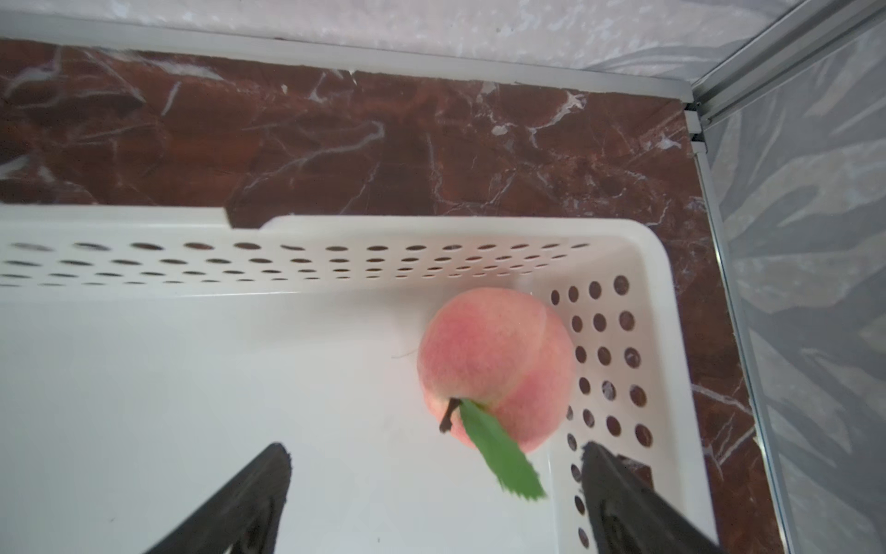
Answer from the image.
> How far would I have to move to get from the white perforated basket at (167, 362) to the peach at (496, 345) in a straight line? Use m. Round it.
0.16 metres.
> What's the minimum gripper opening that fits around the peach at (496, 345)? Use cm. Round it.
6 centimetres.
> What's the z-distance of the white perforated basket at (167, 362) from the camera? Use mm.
150 millimetres.
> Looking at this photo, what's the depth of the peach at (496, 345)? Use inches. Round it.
5 inches.
